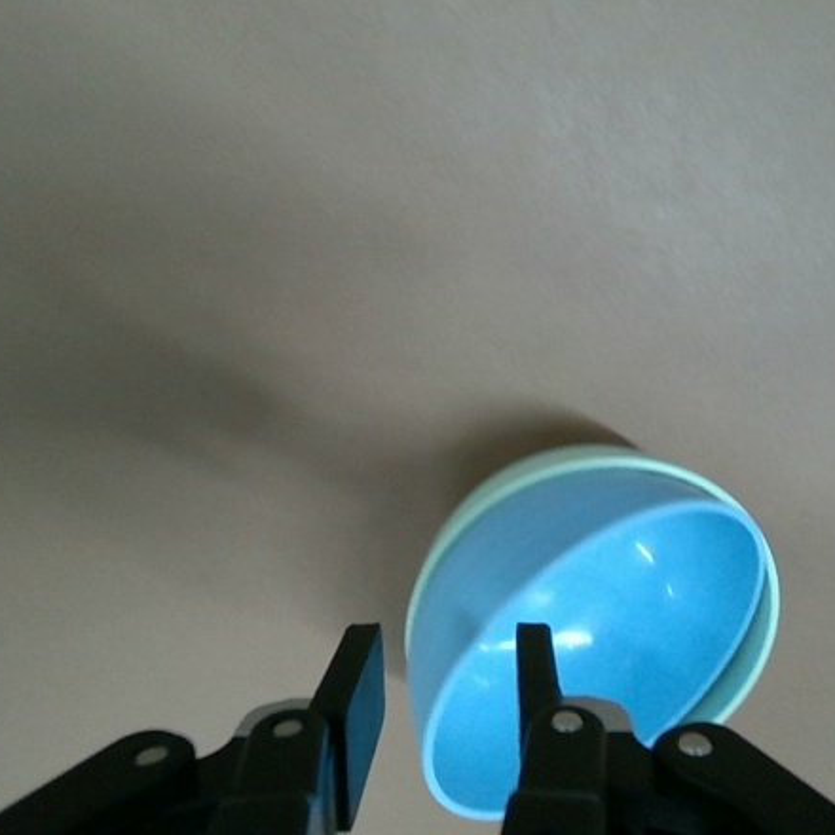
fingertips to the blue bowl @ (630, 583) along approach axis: 0.111 metres
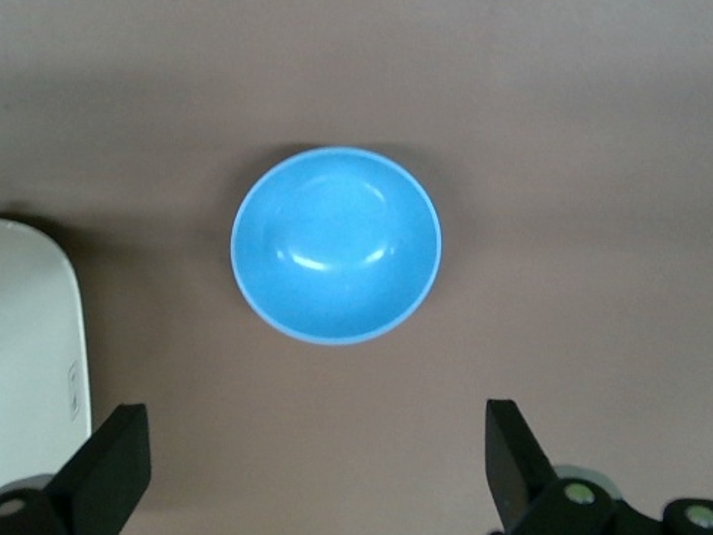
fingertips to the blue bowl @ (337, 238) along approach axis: 0.245 metres
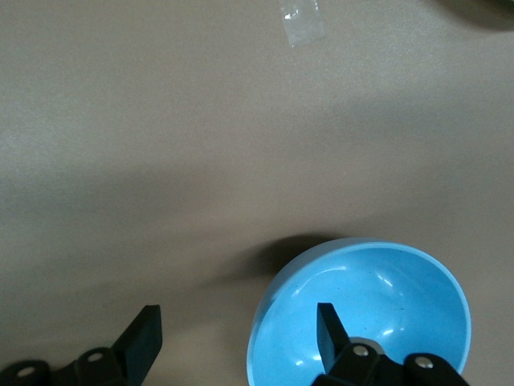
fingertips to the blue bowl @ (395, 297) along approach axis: 0.049 metres
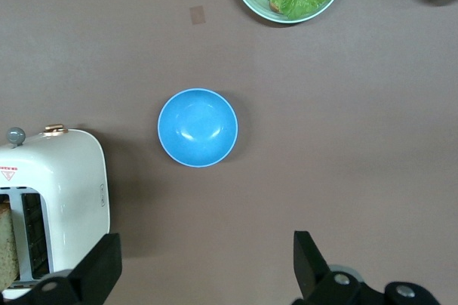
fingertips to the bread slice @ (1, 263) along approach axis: 0.204 metres
